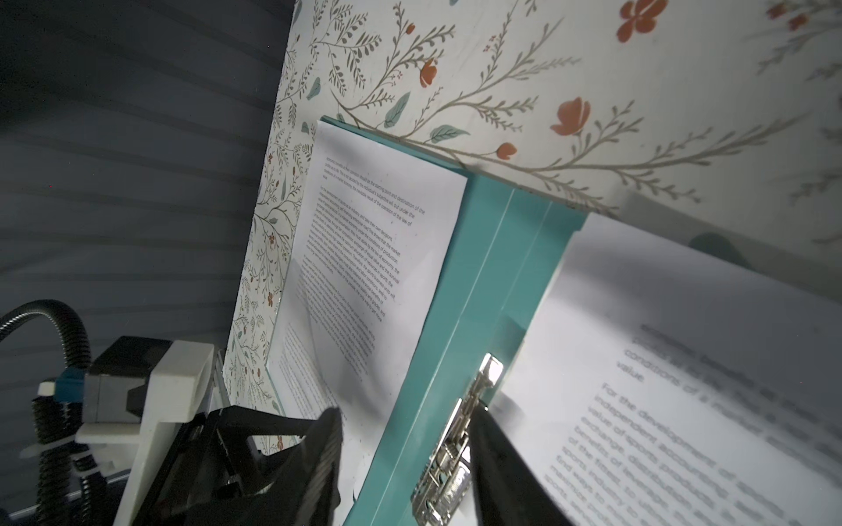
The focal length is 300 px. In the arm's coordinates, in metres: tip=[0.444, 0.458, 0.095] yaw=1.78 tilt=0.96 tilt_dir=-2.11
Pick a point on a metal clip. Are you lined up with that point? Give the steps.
Metal clip: pixel (442, 486)
Going straight down, the gripper lands at: (513, 378)
Error right in the picture ≈ -0.048 m
Error up in the picture ≈ -0.067 m
Picture right, in the arm's axes = (cos(yaw), sin(yaw)) = (cos(1.78), sin(1.78)) = (-0.208, 0.978)
Picture up, in the arm's axes = (-sin(yaw), cos(yaw)) = (-0.978, -0.208)
Move = error right · picture right + error up · picture up = -0.048 · (-0.208, 0.978) + (-0.067) · (-0.978, -0.208) = (0.076, -0.033) m
Goal = tip + move = (0.444, 0.458) + (0.076, -0.033) = (0.520, 0.425) m
Distance to move = √(0.076² + (-0.033)²) = 0.083 m
Lined up (within 0.02 m)? 0.083 ≥ 0.02, so no
